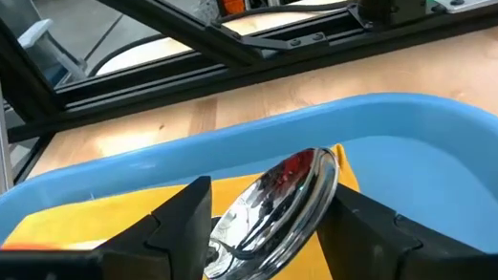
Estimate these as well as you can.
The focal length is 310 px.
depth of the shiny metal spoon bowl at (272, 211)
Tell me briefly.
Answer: I'd say 8.9 cm.
